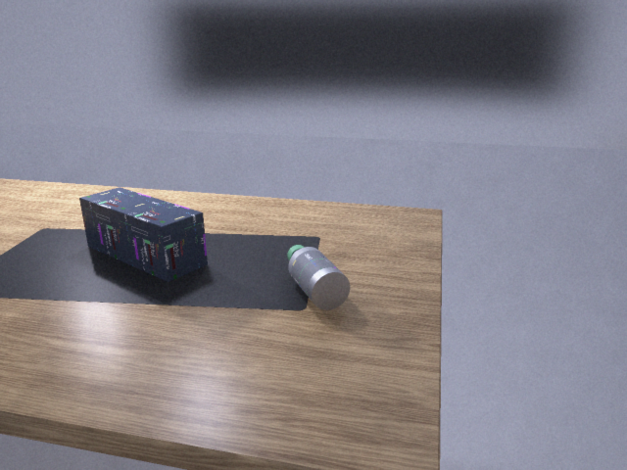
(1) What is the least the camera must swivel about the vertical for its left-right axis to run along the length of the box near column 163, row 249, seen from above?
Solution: Approximately 38°
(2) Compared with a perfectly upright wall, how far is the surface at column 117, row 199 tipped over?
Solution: Approximately 90°
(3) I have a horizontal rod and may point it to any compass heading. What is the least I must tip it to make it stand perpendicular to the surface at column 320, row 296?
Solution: Approximately 0°
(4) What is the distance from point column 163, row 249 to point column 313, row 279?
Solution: Approximately 8.9 in
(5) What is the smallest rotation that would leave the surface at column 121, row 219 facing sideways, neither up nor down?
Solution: Approximately 0°
